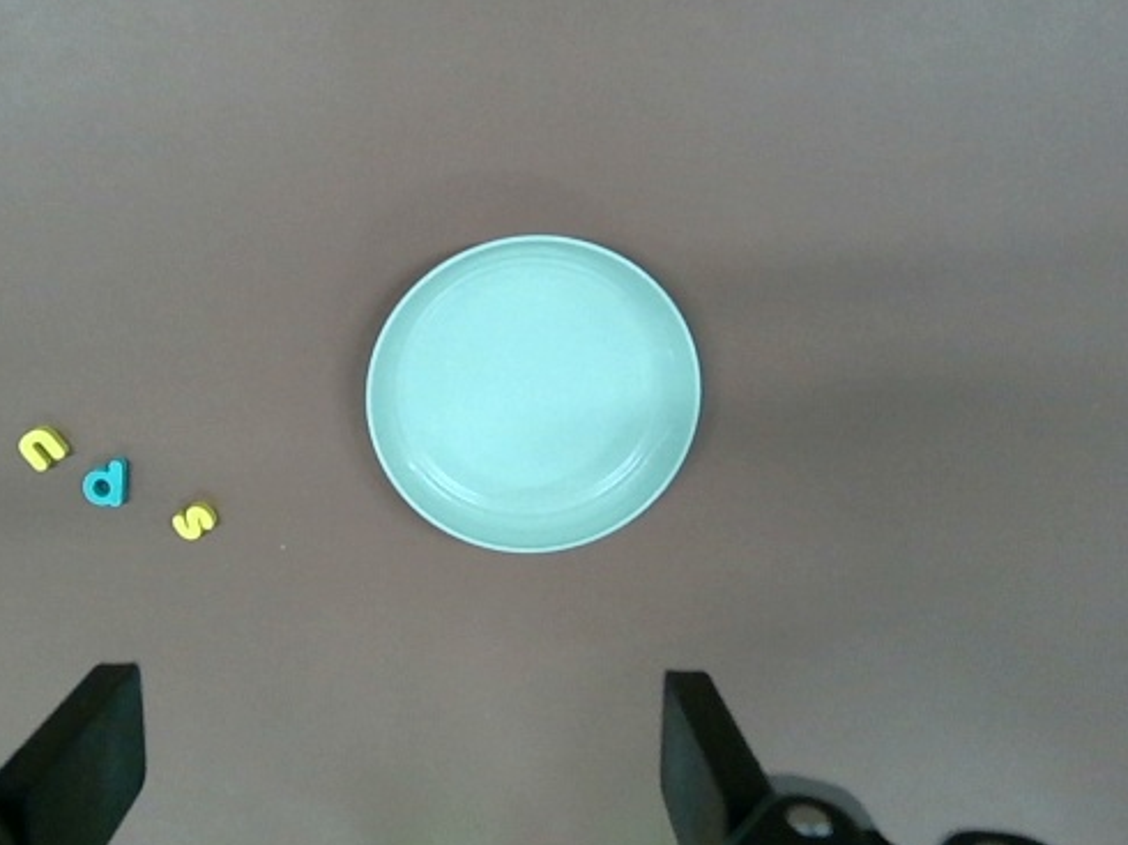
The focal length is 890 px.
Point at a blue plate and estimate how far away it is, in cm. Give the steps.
Pixel: (535, 374)
Edge pixels: (367, 393), (700, 393)
Apparent size = 700 − 367 = 333 px
Real size ≈ 19.9 cm
Depth = focal length × real size ÷ apparent size = 890 × 19.9 ÷ 333 = 53.2 cm
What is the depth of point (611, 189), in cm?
52.0
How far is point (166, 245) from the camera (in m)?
0.525
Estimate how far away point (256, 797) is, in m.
0.640
